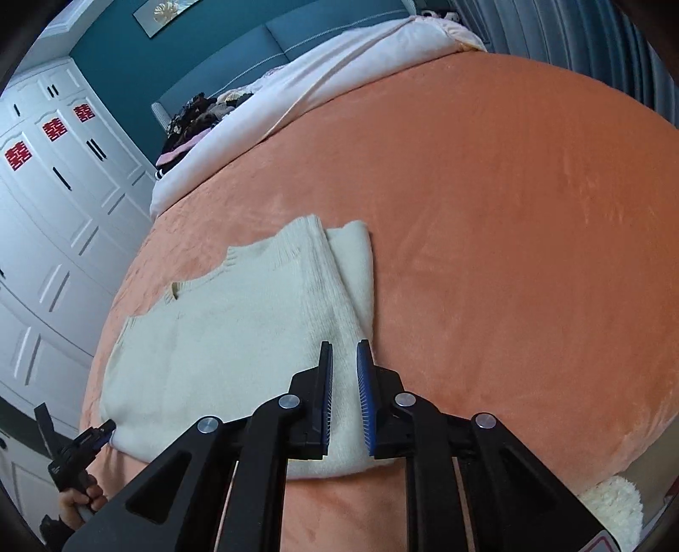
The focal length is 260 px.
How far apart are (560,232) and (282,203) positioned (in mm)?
364

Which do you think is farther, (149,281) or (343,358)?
(149,281)

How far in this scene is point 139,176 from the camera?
4.928 ft

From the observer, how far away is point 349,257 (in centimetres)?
22.5

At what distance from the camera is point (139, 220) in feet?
4.724

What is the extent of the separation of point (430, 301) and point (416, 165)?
197mm

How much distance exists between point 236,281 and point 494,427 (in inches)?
11.40

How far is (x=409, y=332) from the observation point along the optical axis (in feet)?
0.573

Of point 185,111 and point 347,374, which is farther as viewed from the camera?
point 185,111

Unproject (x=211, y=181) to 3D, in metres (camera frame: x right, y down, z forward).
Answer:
(-0.451, -0.368, 0.787)

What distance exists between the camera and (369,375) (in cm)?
9.5

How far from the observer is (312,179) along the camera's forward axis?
1.289 ft

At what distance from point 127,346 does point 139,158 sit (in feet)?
6.914

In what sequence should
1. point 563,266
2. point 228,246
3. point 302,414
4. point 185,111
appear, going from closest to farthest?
point 302,414 < point 563,266 < point 228,246 < point 185,111

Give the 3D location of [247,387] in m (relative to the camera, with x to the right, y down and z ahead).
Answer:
(-0.073, 0.077, 0.185)

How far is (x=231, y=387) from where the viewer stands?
0.630 feet

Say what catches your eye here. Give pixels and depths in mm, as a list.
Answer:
- sweater [221, 339]: 235 mm

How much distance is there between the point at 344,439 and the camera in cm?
12.4
